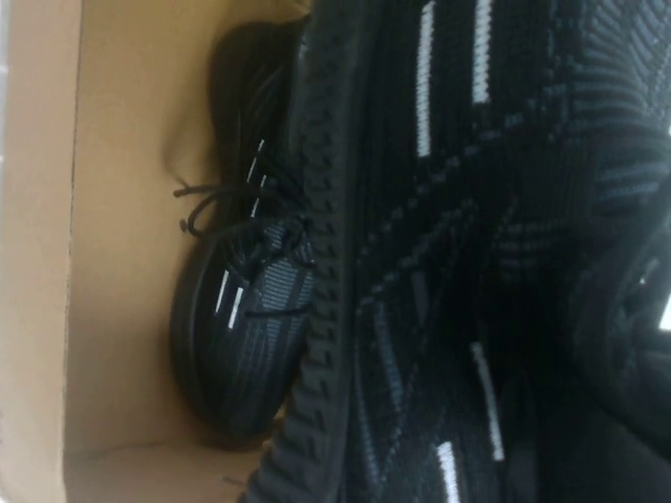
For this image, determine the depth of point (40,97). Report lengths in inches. approximately 11.0 inches
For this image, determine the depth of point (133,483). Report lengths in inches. approximately 12.9 inches
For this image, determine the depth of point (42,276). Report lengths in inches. approximately 10.2 inches
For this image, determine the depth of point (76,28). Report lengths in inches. approximately 9.6 inches
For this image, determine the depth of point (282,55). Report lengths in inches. approximately 14.8 inches
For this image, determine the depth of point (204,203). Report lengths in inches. approximately 15.1 inches
